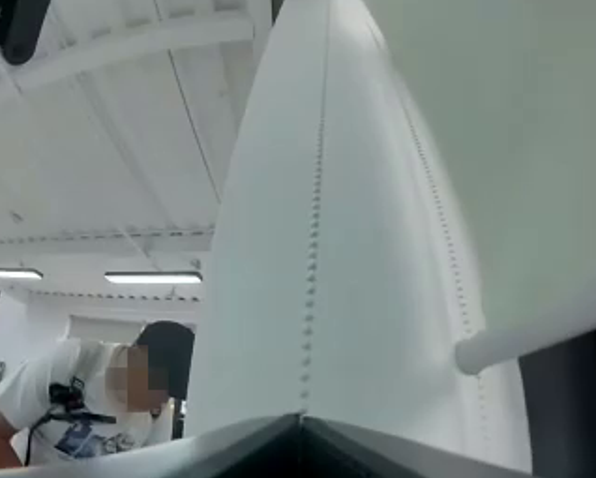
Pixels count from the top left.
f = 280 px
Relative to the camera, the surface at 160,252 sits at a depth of 282 centimetres.
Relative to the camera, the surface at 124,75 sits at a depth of 150 centimetres.
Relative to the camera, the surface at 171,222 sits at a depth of 268 centimetres.
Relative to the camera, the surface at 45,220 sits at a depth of 262 centimetres.
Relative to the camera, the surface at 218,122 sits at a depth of 181 centimetres.
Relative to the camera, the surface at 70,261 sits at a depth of 299 centimetres.
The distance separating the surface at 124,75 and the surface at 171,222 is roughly 146 centimetres.
